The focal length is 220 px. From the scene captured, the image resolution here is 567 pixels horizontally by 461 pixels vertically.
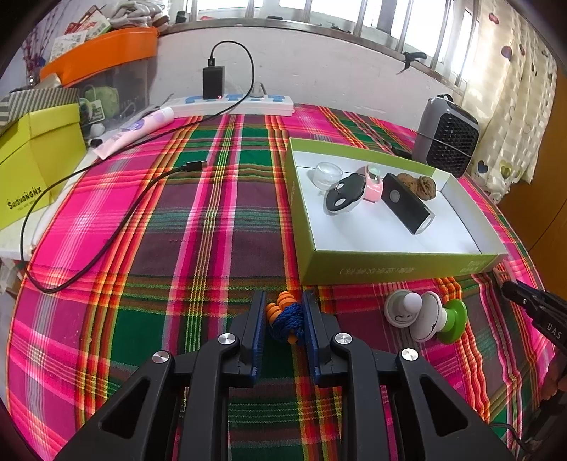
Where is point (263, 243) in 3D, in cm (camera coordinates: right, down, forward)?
(-1.4, 0.2, 15.7)

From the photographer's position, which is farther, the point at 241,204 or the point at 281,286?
the point at 241,204

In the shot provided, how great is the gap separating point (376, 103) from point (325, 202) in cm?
52.6

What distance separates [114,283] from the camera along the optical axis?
0.119 m

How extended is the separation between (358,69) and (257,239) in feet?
1.875

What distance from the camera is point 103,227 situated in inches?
5.78

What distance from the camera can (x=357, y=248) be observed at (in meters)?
0.165

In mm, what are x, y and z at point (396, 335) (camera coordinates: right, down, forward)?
(76, 63, 122)

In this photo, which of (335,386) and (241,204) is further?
(241,204)

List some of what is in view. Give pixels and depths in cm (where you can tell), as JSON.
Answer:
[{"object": "black-and-white oval gadget", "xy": [344, 195], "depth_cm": 16.8}, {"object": "black flashlight", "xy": [408, 202], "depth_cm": 18.4}, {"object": "clear glass cup", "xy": [328, 174]}]

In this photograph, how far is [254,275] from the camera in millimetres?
140

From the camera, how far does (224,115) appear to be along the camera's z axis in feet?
1.092

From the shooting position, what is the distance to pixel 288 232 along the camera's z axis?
0.168 m

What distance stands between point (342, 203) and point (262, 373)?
0.443 ft

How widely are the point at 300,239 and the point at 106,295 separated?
0.471ft

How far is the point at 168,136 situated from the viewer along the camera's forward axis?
0.264 meters

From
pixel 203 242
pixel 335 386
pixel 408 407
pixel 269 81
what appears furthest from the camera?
pixel 269 81

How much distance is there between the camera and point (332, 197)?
0.176 metres
